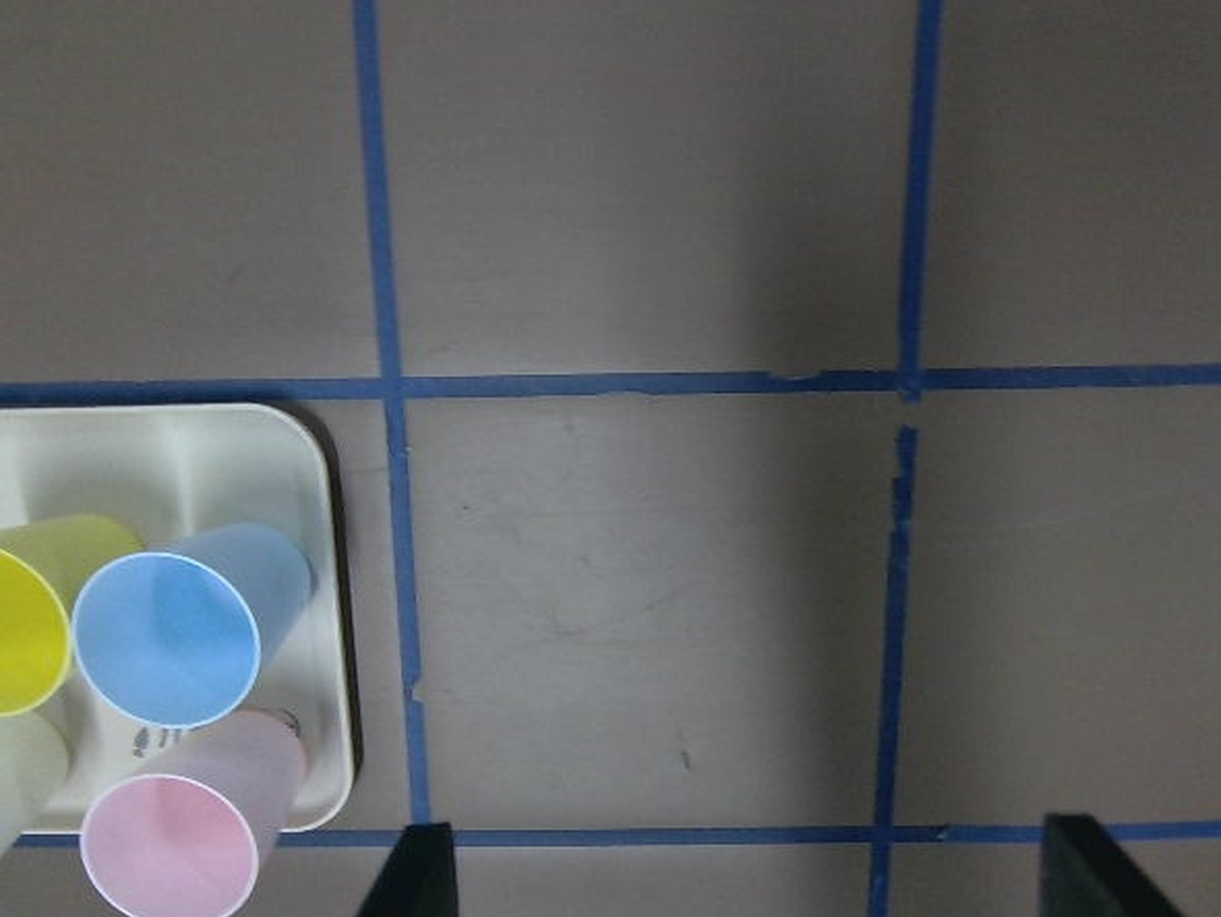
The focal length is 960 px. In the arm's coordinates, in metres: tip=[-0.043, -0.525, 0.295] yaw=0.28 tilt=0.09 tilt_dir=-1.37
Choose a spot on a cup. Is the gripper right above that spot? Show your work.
Cup: pixel (181, 624)
Spot straight below the gripper: (702, 488)
Offset right in the image ≈ -0.234 m
Offset up in the image ≈ -0.048 m
Image right, in the arm's axes = (cos(yaw), sin(yaw)) = (cos(0.28), sin(0.28)) = (0.961, 0.276)
Image up, in the arm's axes = (-sin(yaw), cos(yaw)) = (-0.276, 0.961)
Move = offset right · image right + offset up · image up = -0.234 · (0.961, 0.276) + (-0.048) · (-0.276, 0.961) = (-0.212, -0.111) m
New position = tip + move = (-0.043, -0.525) + (-0.212, -0.111) = (-0.255, -0.636) m
Length of the move = √((-0.212)² + (-0.111)²) = 0.239 m
Lined up (within 0.02 m)? 0.239 ≥ 0.02, so no
